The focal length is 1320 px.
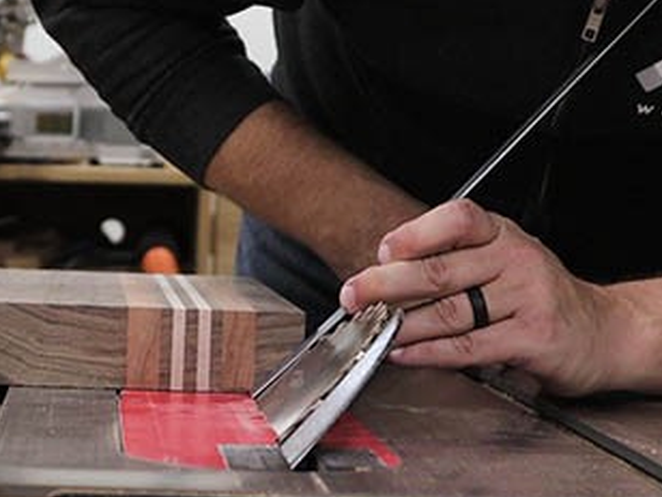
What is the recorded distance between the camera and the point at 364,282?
2.69 feet

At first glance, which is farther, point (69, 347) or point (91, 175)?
point (91, 175)

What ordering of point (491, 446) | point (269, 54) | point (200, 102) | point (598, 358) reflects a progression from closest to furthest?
point (491, 446), point (598, 358), point (200, 102), point (269, 54)

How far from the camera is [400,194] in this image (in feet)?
3.57

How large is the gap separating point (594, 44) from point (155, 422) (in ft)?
1.64

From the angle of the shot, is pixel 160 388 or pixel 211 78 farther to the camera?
pixel 211 78

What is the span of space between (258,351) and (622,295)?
276 mm

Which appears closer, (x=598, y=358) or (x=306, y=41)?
(x=598, y=358)

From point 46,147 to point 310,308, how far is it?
1312mm

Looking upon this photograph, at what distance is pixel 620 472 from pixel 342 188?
1.47ft

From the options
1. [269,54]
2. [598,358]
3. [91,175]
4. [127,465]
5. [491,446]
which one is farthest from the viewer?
[269,54]

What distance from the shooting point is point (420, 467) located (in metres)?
0.68

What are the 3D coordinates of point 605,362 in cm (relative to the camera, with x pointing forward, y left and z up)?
(94, -19, -8)

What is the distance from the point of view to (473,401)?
0.92 meters

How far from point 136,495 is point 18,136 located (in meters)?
2.06

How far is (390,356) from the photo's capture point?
87 cm

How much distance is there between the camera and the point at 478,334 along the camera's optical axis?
2.93 feet

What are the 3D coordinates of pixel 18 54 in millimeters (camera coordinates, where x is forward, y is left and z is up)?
(2635, 631, 391)

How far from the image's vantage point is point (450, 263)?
33.8 inches

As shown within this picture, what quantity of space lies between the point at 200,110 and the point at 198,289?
0.19 m

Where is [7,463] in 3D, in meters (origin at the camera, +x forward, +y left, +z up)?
(0.62, 0.15, -0.10)

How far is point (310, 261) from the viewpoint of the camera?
140 cm

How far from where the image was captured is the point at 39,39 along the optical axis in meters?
3.38
